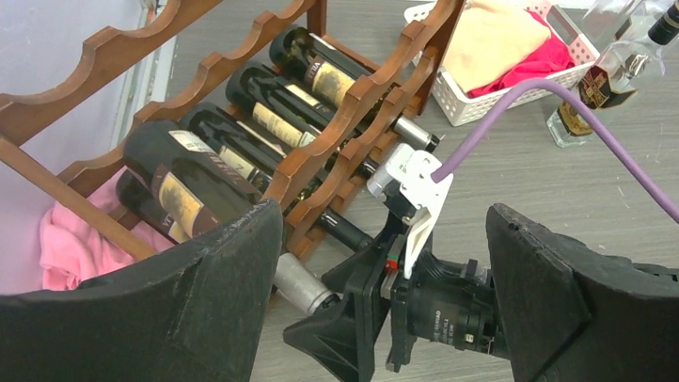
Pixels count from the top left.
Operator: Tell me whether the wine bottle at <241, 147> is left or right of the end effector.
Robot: left
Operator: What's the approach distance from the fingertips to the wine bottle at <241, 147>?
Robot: about 25.7 cm
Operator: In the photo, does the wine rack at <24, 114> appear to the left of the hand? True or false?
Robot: true
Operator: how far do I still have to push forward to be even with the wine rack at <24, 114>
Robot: about 14.6 cm
